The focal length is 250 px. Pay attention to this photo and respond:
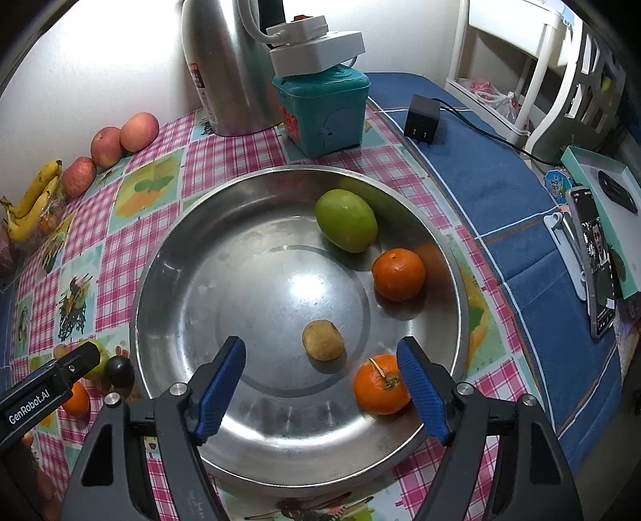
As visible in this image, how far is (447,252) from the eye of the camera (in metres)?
0.148

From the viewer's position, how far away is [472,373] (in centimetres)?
14.2

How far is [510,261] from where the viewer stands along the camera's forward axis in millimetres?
176

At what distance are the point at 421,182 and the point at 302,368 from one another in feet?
0.656

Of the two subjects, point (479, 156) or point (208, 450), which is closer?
point (208, 450)

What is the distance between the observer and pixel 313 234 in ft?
0.642

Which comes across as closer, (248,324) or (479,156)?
(248,324)

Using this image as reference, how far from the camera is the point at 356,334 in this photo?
0.532 ft

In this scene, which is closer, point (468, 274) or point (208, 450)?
point (208, 450)

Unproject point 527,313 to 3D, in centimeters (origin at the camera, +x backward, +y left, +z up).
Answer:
(-15.5, -18.0, -3.3)

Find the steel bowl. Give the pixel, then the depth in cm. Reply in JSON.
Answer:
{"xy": [168, 281], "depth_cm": 16.8}

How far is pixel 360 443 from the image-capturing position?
0.399 ft

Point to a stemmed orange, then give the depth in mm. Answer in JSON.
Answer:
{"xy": [381, 382], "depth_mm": 120}

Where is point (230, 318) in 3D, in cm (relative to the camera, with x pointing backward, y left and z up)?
(-17.2, 6.6, -3.1)

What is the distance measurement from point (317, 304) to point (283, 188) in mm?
99

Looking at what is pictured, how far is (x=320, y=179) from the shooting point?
0.613 ft

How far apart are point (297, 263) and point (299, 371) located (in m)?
0.080

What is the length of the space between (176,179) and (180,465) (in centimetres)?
29.1

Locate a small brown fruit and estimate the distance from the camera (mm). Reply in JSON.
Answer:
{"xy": [323, 340], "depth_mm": 141}

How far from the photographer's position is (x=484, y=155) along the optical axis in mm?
236
